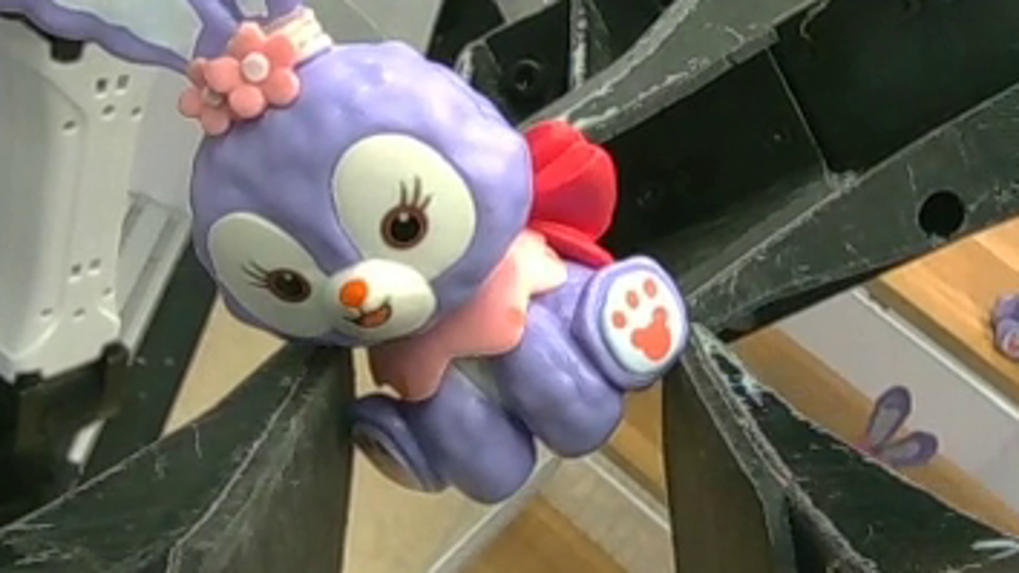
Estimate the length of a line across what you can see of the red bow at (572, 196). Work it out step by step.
True span: about 1.6 cm
Edges: (570, 124), (574, 259)
Apparent span = sqrt((574 - 570)^2 + (259 - 124)^2) = 135 px
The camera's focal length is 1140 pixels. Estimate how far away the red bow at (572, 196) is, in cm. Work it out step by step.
Distance from the camera = focal length * true span / apparent span = 1140 * 1.6 / 135 = 13.5 cm
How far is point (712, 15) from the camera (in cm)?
16.3
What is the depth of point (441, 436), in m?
0.123
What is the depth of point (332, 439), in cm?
10.1
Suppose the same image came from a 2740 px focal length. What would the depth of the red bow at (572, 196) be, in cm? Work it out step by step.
Distance from the camera = focal length * true span / apparent span = 2740 * 1.6 / 135 = 32.5 cm
